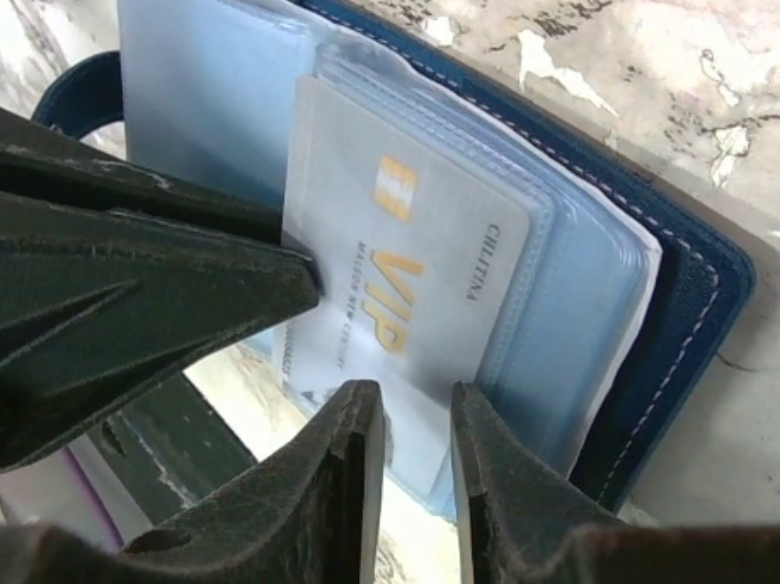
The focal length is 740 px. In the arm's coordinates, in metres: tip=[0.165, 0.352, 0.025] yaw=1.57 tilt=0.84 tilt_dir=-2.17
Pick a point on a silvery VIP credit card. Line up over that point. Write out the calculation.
Silvery VIP credit card: at (409, 230)
Spot straight below the gripper: (435, 385)
Gap right in the picture ≈ -0.004 m
Gap up in the picture ≈ 0.034 m
Picture right, in the arm's axes = (cos(yaw), sin(yaw)) = (cos(1.57), sin(1.57)) = (0.001, 1.000)
Picture up, in the arm's axes = (-sin(yaw), cos(yaw)) = (-1.000, 0.001)
Move = gap right × picture right + gap up × picture up = -0.004 × (0.001, 1.000) + 0.034 × (-1.000, 0.001) = (-0.034, -0.004) m
Target = tip + move = (0.165, 0.352) + (-0.034, -0.004) = (0.131, 0.348) m
Distance to move = √((-0.034)² + (-0.004)²) = 0.034 m
Already lined up (within 0.02 m)? 0.034 ≥ 0.02, so no
